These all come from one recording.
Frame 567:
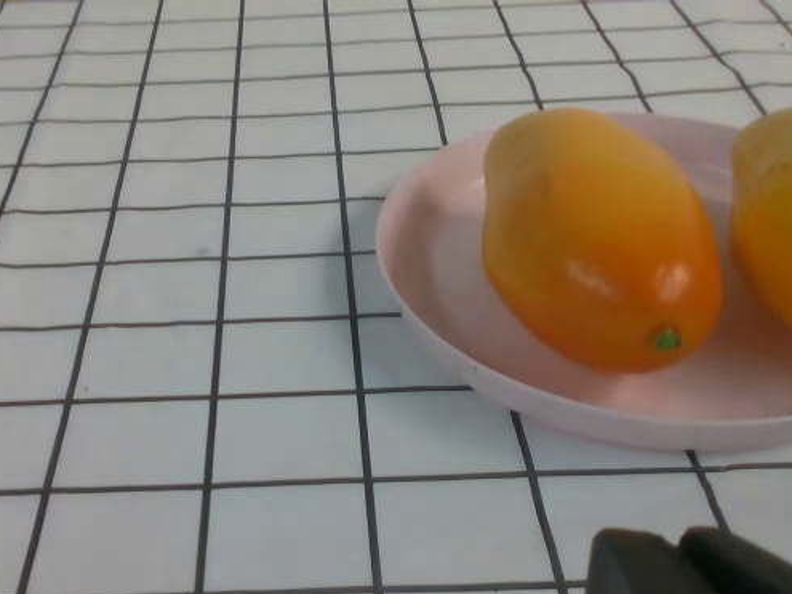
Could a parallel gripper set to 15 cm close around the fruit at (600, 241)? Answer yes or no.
Yes.
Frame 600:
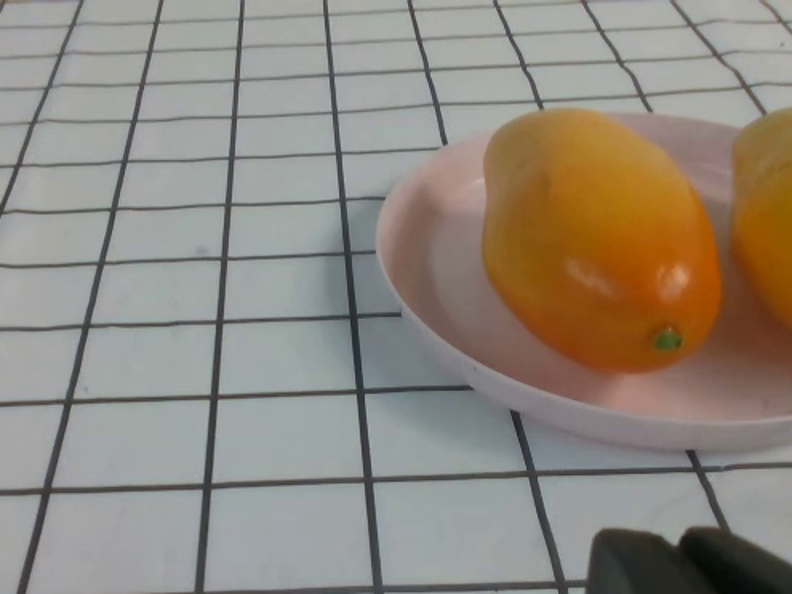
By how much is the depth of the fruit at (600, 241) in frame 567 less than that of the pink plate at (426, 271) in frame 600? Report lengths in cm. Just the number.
8
